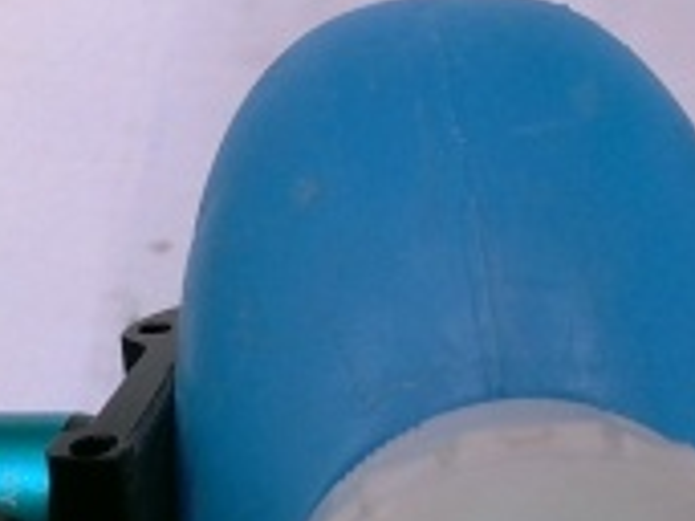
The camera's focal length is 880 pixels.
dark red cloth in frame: no
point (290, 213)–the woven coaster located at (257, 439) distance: not in view
blue bottle position in the image: (481, 270)
